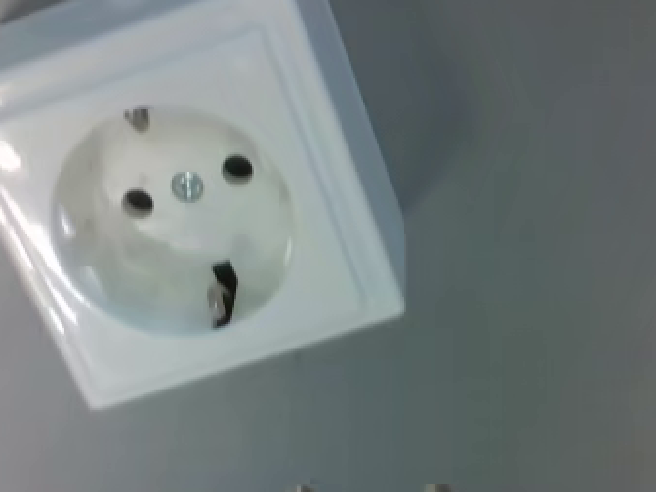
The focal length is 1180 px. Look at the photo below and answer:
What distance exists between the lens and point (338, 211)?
0.620ft

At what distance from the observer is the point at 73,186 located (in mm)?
193

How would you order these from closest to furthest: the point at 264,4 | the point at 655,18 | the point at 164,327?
the point at 264,4 → the point at 164,327 → the point at 655,18

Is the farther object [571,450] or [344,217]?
[571,450]

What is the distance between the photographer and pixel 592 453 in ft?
0.879

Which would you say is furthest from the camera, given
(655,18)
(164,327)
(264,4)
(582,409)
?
(582,409)

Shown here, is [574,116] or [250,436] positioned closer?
[574,116]

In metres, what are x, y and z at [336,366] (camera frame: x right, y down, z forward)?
(0.002, 0.027, 0.260)

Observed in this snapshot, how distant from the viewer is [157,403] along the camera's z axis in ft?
0.867

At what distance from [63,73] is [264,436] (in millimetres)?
113

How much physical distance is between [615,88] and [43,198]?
113 mm

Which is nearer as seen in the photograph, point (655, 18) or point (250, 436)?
point (655, 18)

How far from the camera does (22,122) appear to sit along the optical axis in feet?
0.601

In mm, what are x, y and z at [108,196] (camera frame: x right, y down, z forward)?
(-37, -8, 203)

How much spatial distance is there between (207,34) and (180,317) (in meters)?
0.050

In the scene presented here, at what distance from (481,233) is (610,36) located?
0.046m

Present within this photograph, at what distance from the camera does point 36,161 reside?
0.610 ft

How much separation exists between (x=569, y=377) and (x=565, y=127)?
57 millimetres

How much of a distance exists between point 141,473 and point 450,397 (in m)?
0.074

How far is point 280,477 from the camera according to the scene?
0.271 m

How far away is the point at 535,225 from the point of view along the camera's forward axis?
0.807ft

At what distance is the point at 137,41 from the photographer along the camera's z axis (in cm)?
17.9

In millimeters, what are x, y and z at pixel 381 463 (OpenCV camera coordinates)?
(12, 50, 270)
